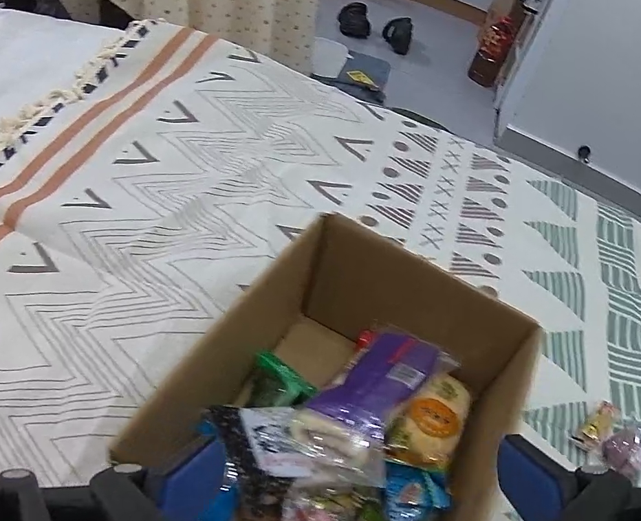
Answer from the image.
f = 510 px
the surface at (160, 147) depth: 499 mm
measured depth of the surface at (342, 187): 510 mm
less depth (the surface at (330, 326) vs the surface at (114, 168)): the surface at (330, 326)
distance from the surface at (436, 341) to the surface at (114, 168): 344 mm
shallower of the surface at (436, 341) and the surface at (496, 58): the surface at (436, 341)
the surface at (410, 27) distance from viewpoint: 1822 mm
